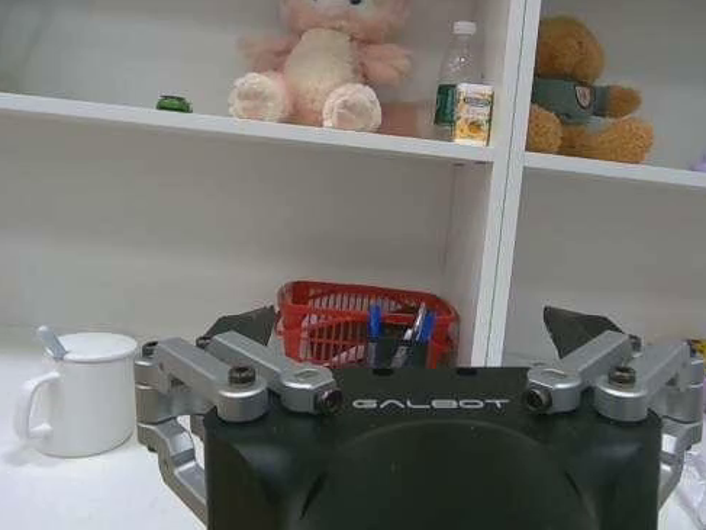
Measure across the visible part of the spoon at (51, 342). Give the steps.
True size ≈ 3.8 cm
Edge pixels: (40, 326), (63, 358)
Apparent size = √((63 − 40)² + (358 − 326)²) = 39 px
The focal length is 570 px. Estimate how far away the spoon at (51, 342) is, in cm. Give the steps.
Depth = focal length × true size ÷ apparent size = 570 × 3.8 ÷ 39 = 55.5 cm
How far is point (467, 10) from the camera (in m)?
0.930
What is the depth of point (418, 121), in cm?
86.4
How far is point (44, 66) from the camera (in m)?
0.886
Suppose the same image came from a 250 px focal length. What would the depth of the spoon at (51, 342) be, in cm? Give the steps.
Depth = focal length × true size ÷ apparent size = 250 × 3.8 ÷ 39 = 24.4 cm
